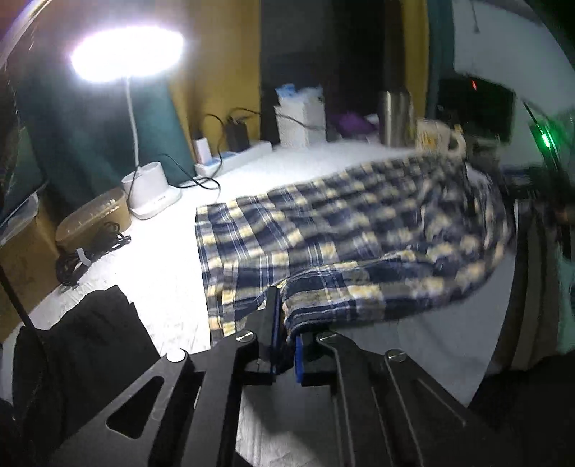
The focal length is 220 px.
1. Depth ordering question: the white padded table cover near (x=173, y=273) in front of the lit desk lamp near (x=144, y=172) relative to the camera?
yes
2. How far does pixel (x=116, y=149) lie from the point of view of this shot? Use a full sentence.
Along the camera's viewing axis, pixel (x=116, y=149) is 31.4 cm out.
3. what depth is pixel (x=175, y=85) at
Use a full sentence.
In this image, the depth of pixel (x=175, y=85) is roughly 29.5 cm.
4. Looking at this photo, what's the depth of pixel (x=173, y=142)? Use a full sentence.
Pixel (x=173, y=142) appears at a camera distance of 37.1 cm.
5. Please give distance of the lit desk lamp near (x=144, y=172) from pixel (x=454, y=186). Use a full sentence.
The Euclidean distance from the lit desk lamp near (x=144, y=172) to pixel (x=454, y=186) measures 54.1 cm.
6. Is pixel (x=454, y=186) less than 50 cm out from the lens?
yes
